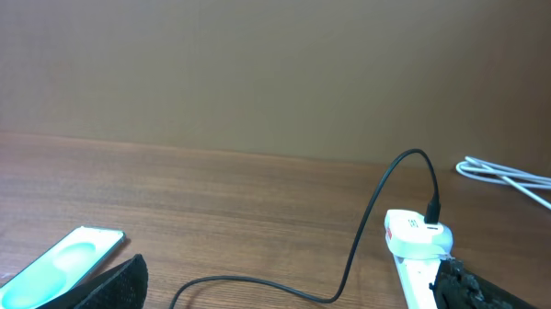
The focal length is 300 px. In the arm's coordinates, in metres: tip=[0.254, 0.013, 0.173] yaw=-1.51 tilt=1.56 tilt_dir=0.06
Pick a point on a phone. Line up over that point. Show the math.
Phone: at (68, 262)
Where the gripper would land: below the picture
Error right in the picture ≈ -0.234 m
Error up in the picture ≈ 0.176 m
Picture right, in the arm's axes = (cos(yaw), sin(yaw)) = (cos(-1.51), sin(-1.51)) = (0.061, -0.998)
Picture up, in the arm's axes = (-sin(yaw), cos(yaw)) = (0.998, 0.061)
Move = error right · picture right + error up · picture up = -0.234 · (0.061, -0.998) + 0.176 · (0.998, 0.061) = (0.161, 0.244) m
Goal = tip + move = (0.254, 0.013) + (0.161, 0.244) = (0.415, 0.257) m
Length of the move = √(0.161² + 0.244²) = 0.292 m
Lined up before moving (within 0.02 m)? 0.292 ≥ 0.02, so no
